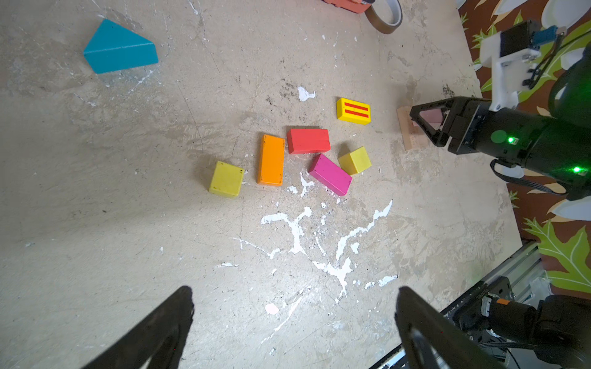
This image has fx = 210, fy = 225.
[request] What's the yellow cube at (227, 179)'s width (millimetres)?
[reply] 30 millimetres
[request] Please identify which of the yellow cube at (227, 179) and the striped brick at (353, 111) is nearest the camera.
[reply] the yellow cube
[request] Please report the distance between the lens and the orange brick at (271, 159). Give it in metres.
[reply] 0.258 metres
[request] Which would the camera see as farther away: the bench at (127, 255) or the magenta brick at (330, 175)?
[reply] the magenta brick
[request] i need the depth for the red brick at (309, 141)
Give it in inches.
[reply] 11.2 inches
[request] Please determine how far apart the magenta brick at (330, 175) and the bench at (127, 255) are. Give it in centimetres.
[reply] 24.1 centimetres
